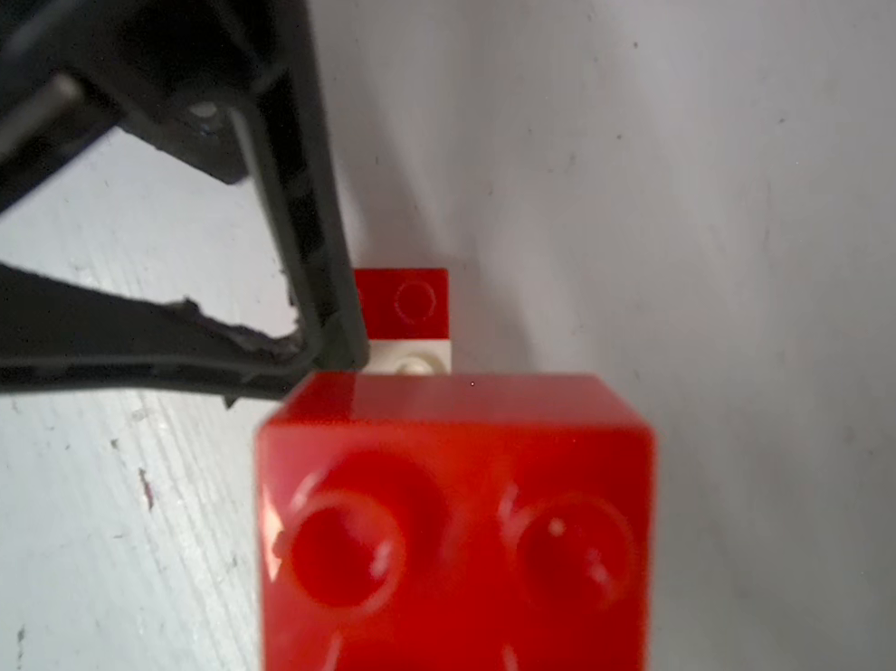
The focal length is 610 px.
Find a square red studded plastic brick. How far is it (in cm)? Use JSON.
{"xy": [458, 499], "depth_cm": 5.7}
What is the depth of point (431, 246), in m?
0.156
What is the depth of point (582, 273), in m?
0.156
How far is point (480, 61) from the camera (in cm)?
15.7
